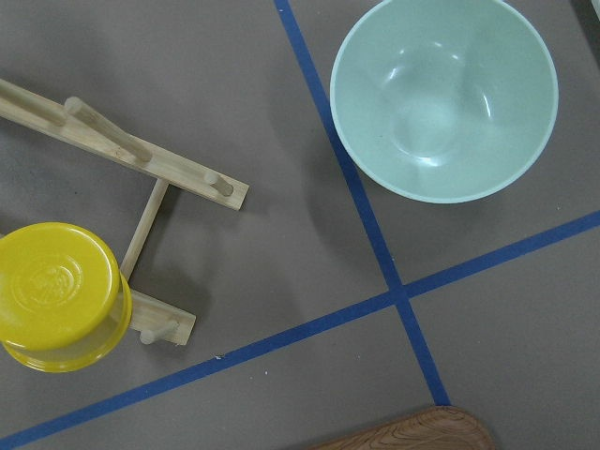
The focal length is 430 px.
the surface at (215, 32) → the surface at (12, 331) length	0.24 meters
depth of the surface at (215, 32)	0.33 meters
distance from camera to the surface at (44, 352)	0.21 meters
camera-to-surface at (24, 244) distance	0.22 meters
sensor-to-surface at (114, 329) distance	0.26 meters
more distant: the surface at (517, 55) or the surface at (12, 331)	The surface at (517, 55)
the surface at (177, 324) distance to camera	0.29 meters
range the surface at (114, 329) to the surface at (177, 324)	0.04 meters
